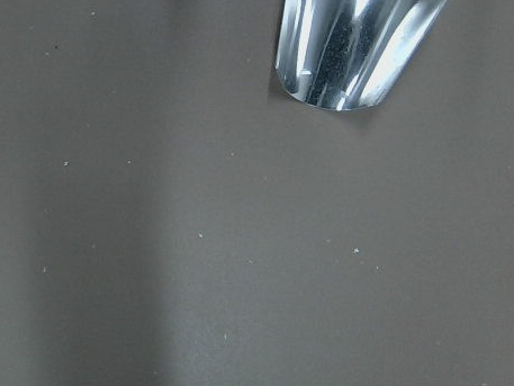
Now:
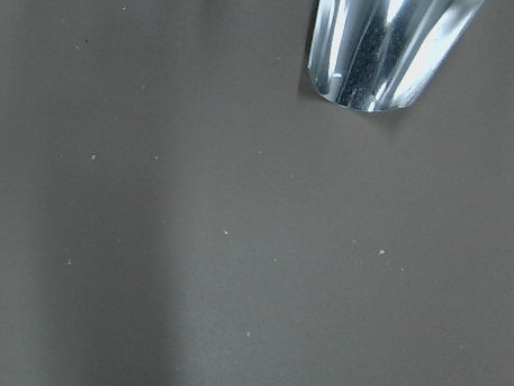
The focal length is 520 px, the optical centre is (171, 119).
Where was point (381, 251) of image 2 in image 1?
[356, 250]
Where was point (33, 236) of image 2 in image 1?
[7, 245]
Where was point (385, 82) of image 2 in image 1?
[354, 80]
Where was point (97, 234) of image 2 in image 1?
[72, 240]
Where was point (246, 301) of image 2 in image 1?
[223, 303]
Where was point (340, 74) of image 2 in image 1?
[308, 73]
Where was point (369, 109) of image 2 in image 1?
[338, 108]
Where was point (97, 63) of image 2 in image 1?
[67, 69]
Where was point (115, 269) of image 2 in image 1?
[90, 275]
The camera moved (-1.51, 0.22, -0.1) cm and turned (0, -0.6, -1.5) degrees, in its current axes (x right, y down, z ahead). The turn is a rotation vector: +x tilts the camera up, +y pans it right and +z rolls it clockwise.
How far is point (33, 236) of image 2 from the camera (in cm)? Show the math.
Same point in image 1: (7, 245)
Lens distortion: small
Without the rotation = (7, 245) rotated by (0, 0.6, 1.5) degrees = (10, 240)
Shift in x = 10 - 33 = -23 px
Pixels from centre = 10 - 171 = -161 px
Depth = (focal length * move right - pixels from centre * move ahead) / shift = (520 * (-1.51) - (-161) * (-0.1)) / (-23) = (-785.2 - 16.1) / (-23) = -801.3 / (-23) = 34.8 cm
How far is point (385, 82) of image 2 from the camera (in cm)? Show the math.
Same point in image 1: (354, 80)
Lens distortion: small
Without the rotation = (354, 80) rotated by (0, 0.6, 1.5) degrees = (361, 85)
Shift in x = 361 - 385 = -24 px
Pixels from centre = 361 - 171 = 190 px
Depth = (focal length * move right - pixels from centre * move ahead) / shift = (520 * (-1.51) - 190 * (-0.1)) / (-24) = (-785.2 - (-19)) / (-24) = -766.2 / (-24) = 31.9 cm
